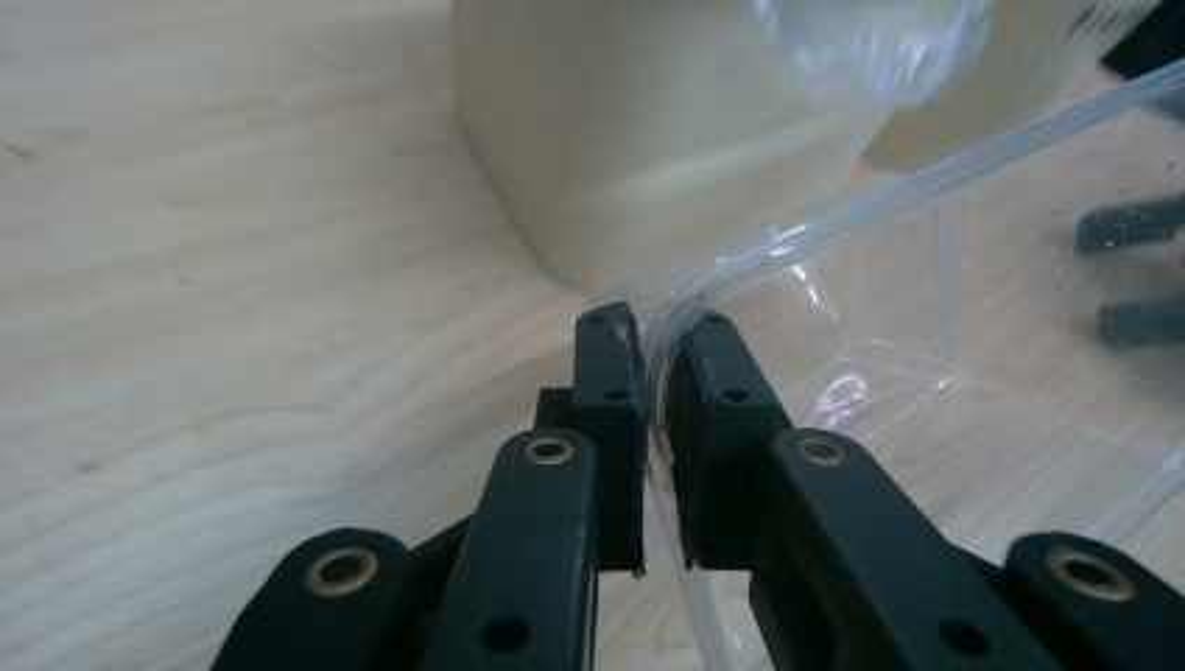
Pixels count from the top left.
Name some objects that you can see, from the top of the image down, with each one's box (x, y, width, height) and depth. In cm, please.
- beige plastic container: [453, 0, 439, 291]; 18.3 cm
- beige plastic container: [866, 0, 291, 168]; 27.3 cm

